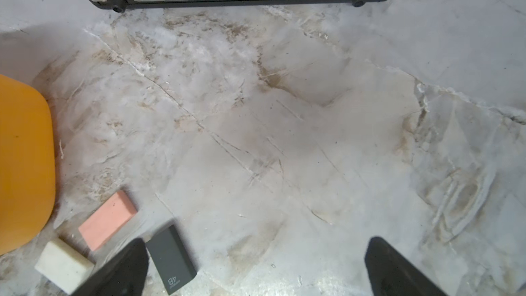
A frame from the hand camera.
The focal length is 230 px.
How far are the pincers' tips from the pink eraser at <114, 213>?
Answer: About 166 mm from the pink eraser at <114, 213>.
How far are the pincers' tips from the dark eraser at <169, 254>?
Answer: About 133 mm from the dark eraser at <169, 254>.
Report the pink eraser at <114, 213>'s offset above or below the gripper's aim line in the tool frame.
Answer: Go 70 mm down.
